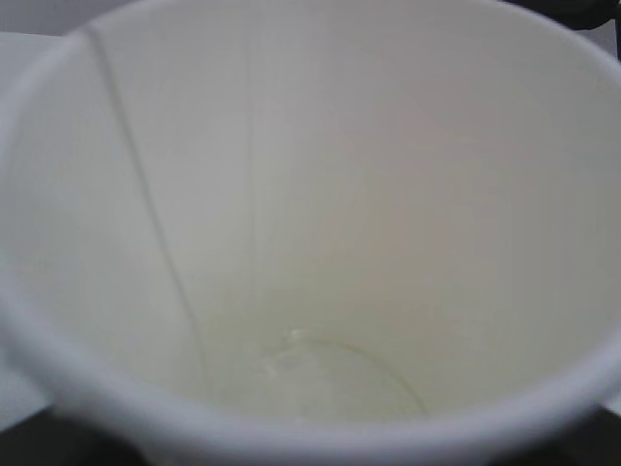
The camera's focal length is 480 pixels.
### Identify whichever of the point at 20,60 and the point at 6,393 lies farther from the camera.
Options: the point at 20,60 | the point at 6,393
the point at 20,60

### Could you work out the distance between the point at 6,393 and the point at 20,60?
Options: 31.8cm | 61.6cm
31.8cm

